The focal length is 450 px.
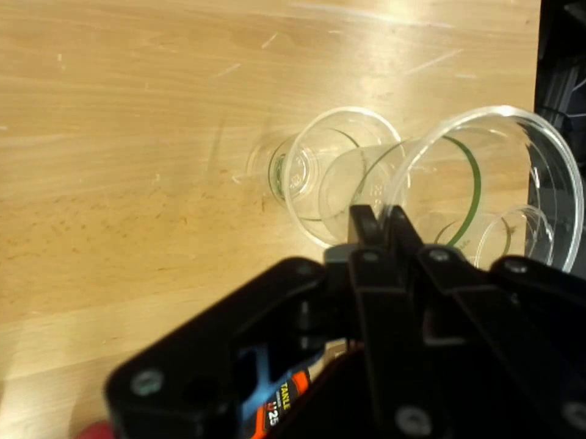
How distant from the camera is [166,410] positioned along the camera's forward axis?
0.258 feet

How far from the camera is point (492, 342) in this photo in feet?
0.283

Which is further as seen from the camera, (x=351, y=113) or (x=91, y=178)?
(x=351, y=113)

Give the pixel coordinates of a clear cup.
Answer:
(461, 167)

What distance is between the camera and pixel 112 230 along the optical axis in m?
0.339

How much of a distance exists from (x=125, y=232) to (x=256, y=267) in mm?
112

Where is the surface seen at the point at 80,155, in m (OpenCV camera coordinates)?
(-0.150, -0.045, 0.322)

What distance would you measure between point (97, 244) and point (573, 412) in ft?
1.077

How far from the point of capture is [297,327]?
0.121 metres

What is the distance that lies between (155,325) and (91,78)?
19.3 centimetres

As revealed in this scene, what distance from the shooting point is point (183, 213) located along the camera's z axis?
0.359 meters

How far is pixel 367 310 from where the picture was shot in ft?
0.325

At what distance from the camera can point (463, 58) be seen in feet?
1.465

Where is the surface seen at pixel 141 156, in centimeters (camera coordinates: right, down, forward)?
(-11.4, -4.7, 33.8)

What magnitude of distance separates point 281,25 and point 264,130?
0.086 m

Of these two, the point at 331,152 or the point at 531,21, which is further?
the point at 531,21

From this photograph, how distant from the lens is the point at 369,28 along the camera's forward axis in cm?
39.8

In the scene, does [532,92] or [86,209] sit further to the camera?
[532,92]
